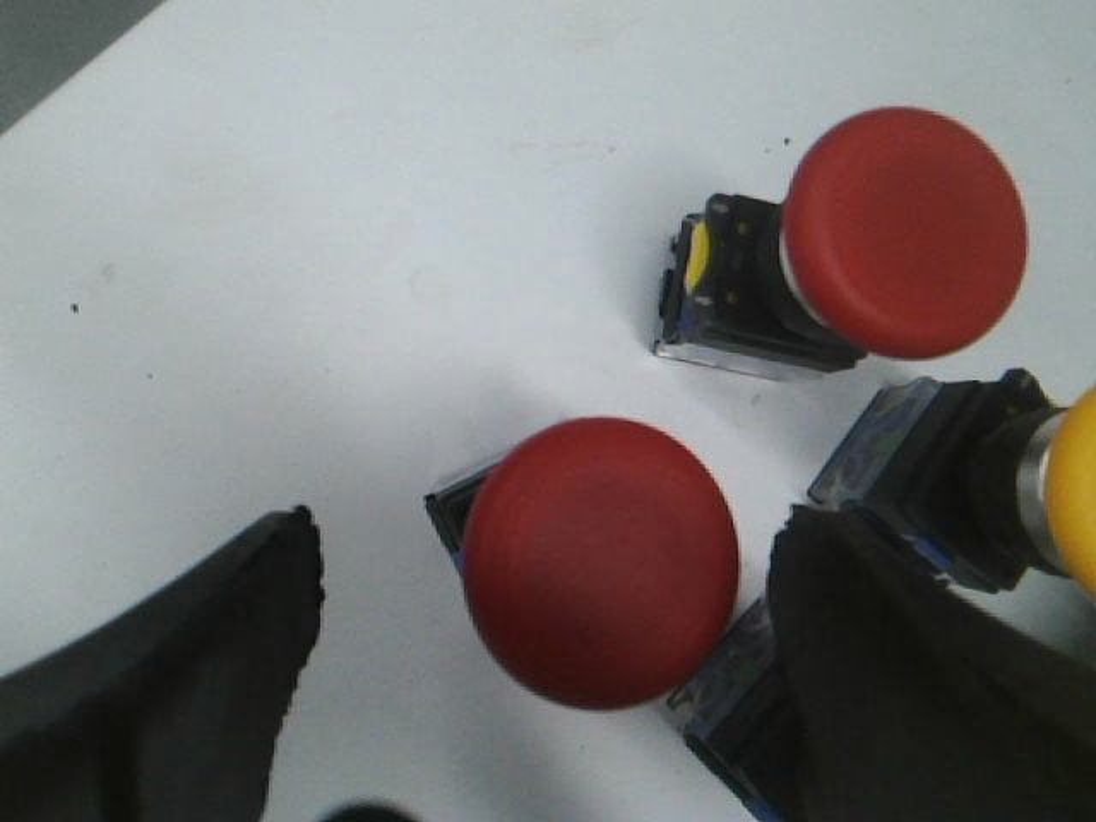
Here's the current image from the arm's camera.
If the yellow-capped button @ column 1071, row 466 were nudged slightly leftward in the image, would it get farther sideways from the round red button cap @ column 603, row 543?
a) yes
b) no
b) no
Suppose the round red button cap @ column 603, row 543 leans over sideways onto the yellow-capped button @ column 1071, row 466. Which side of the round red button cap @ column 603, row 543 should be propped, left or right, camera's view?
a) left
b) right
b) right
